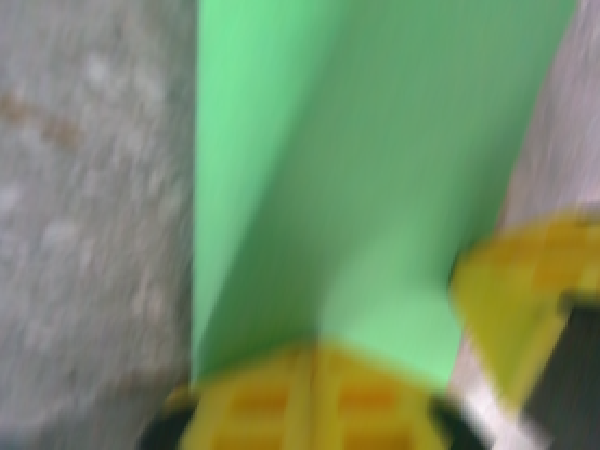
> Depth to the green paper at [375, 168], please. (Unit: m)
0.077 metres
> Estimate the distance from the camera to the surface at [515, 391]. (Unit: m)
0.090 metres
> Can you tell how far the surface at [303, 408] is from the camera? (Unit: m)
0.061 metres
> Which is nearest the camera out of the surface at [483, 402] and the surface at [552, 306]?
the surface at [552, 306]
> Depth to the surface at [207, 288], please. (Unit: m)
0.066 metres
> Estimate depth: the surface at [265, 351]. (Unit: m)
0.082 metres
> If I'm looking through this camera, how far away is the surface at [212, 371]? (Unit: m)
0.075 metres
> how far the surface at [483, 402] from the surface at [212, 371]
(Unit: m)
0.171 metres
